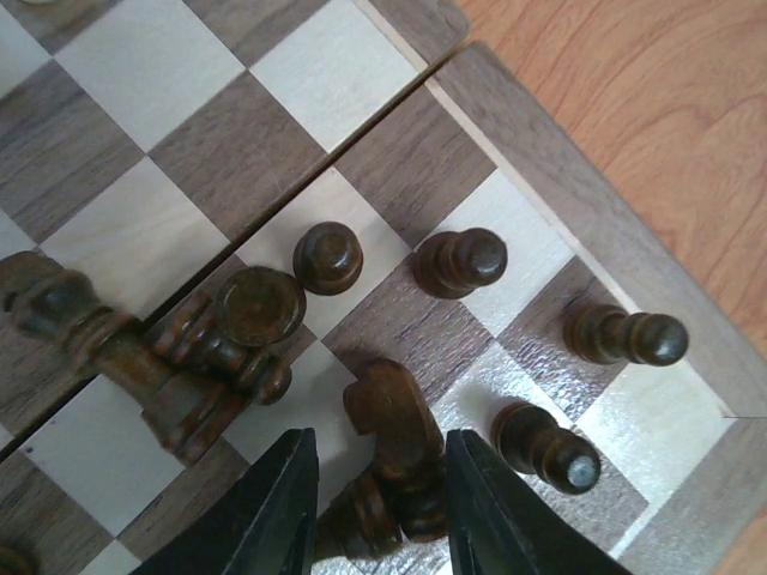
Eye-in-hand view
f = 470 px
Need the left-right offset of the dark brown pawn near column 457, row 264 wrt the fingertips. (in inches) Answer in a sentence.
Measured sideways from the fingers, the position of the dark brown pawn near column 457, row 264 is 0.6 inches right.
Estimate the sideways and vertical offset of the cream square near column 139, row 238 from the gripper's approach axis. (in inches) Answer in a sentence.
The sideways and vertical offset from the gripper's axis to the cream square near column 139, row 238 is 2.1 inches left and 1.5 inches up.
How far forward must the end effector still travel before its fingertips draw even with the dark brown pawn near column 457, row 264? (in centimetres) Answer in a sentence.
The fingertips would draw even with the dark brown pawn near column 457, row 264 after a forward move of 1.1 centimetres.
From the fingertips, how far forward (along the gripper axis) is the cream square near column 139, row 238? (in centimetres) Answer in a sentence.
The gripper's remaining advance to be level with the cream square near column 139, row 238 is 2.7 centimetres.
